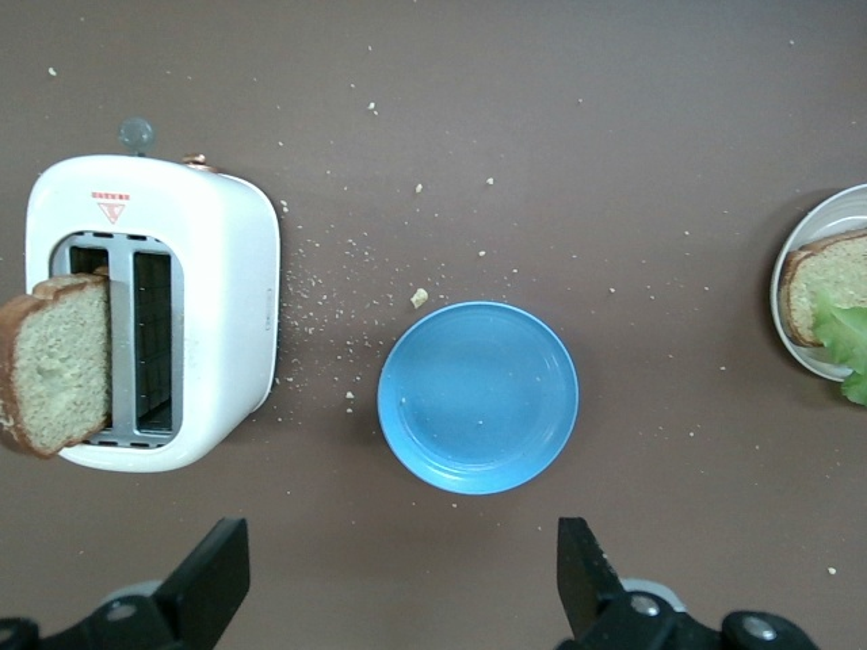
| the blue plate measured width | 198 mm |
| distance from camera to the toasted slice located at 56,339 | 318 mm |
